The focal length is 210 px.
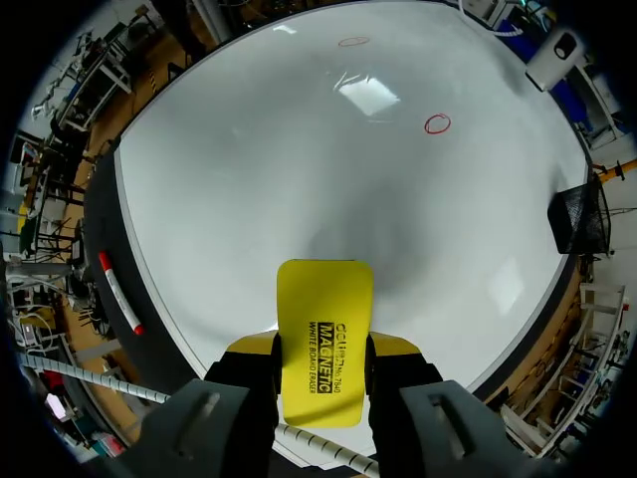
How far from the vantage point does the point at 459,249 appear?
0.161 metres

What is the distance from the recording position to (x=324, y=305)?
0.093 meters

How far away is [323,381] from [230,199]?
0.528 feet

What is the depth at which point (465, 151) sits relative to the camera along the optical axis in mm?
166

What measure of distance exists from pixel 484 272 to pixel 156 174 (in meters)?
0.371

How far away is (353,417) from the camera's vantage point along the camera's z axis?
0.086 m

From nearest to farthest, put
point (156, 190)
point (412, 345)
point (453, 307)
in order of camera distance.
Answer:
1. point (412, 345)
2. point (453, 307)
3. point (156, 190)

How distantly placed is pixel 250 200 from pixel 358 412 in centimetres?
17.6

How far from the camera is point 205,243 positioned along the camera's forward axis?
0.172 m

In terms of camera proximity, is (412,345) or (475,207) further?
(475,207)

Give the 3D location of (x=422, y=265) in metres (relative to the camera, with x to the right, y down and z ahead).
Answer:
(0.083, 0.018, 0.162)

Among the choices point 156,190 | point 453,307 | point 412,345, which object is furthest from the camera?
point 156,190

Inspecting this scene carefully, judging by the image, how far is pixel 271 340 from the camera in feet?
0.278

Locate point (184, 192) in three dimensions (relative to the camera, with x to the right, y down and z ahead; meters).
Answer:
(-0.142, -0.052, 0.176)

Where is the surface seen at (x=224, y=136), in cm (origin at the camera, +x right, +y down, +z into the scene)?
(-10.2, -10.9, 17.8)

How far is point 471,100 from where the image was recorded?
0.556 ft

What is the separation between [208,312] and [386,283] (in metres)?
0.162

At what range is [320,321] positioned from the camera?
92 millimetres

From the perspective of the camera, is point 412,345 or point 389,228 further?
point 389,228

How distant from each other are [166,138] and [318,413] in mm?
312

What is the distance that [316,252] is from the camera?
0.546 ft

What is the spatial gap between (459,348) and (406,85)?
284mm
